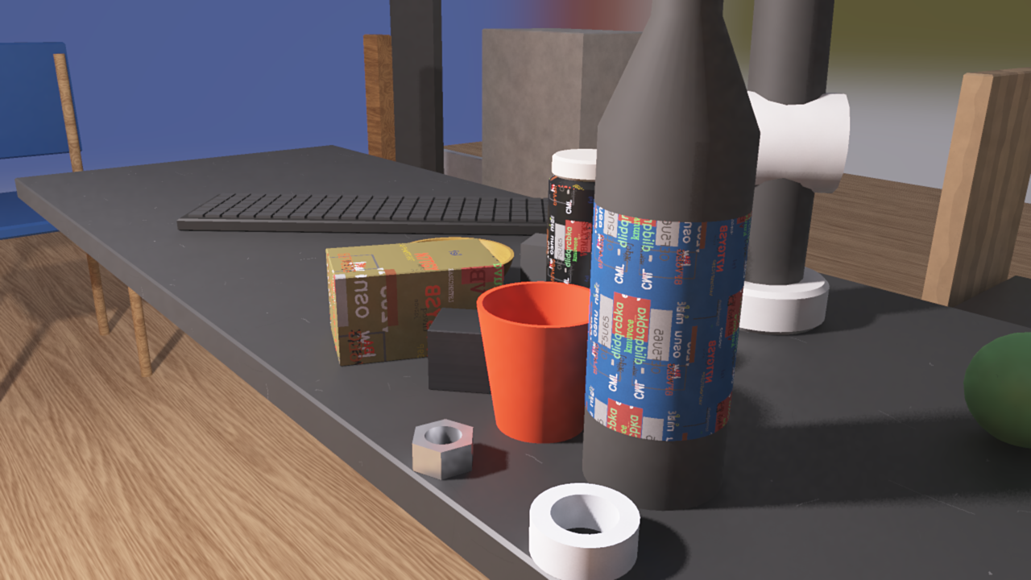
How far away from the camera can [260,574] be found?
1438 mm

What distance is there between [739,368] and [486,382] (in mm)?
184

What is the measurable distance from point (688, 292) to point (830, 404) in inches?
8.23

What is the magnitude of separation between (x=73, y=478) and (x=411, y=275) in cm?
149.9

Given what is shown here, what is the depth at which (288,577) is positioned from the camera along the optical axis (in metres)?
1.433

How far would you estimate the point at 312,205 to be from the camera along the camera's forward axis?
954 millimetres

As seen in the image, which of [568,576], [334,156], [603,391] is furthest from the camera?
[334,156]

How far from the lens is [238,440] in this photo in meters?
1.881

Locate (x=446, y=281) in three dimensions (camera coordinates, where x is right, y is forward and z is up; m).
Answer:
(-0.049, 0.573, 0.006)

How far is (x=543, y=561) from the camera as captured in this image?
36.5cm

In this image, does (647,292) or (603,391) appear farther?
(603,391)

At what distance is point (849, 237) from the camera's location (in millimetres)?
3654

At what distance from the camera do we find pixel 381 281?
55.9 centimetres

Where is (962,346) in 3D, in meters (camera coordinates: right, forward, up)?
(0.340, 0.619, -0.043)

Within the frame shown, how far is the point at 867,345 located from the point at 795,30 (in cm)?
24.2

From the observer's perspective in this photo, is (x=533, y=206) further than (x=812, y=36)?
Yes

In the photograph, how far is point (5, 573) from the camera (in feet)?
4.702
